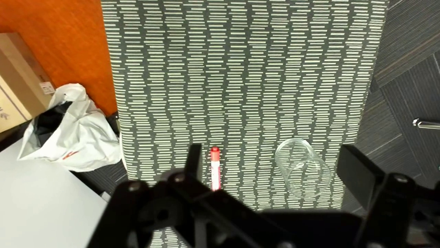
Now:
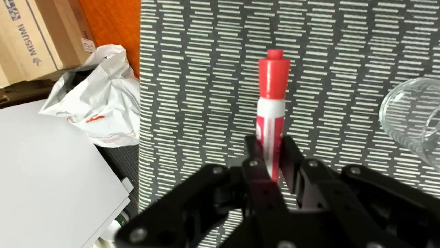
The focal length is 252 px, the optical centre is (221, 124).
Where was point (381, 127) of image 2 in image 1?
[277, 165]
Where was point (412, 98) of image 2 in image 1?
[289, 148]
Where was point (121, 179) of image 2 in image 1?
[100, 194]
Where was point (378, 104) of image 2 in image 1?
[273, 154]
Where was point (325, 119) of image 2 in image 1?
[245, 165]
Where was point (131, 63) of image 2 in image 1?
[90, 95]
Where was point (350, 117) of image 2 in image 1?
[259, 162]
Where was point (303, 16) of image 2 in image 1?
[223, 114]
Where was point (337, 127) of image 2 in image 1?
[253, 168]
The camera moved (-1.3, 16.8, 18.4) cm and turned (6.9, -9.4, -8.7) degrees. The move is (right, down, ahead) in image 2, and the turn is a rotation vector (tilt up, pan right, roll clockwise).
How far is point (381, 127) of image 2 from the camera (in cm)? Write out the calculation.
Match in image 1: (277, 165)
Lens distortion: small
Without the rotation = (277, 165) rotated by (-6.9, 9.4, 8.7) degrees = (315, 212)
Disparity in y = 212 - 127 = 85 px
Pixels from centre = 212 - 124 = 88 px
Depth = (focal length * move down - pixels from centre * move ahead) / disparity = (252 * 16.8 - 88 * 18.4) / 85 = (4233.6 - 1619.2) / 85 = 2614.4 / 85 = 30.8 cm
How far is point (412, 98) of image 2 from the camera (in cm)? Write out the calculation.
Match in image 1: (289, 148)
Lens distortion: small
Without the rotation = (289, 148) rotated by (-6.9, 9.4, 8.7) degrees = (331, 196)
Disparity in y = 196 - 98 = 98 px
Pixels from centre = 196 - 124 = 72 px
Depth = (focal length * move down - pixels from centre * move ahead) / disparity = (252 * 16.8 - 72 * 18.4) / 98 = (4233.6 - 1324.8) / 98 = 2908.8 / 98 = 29.7 cm
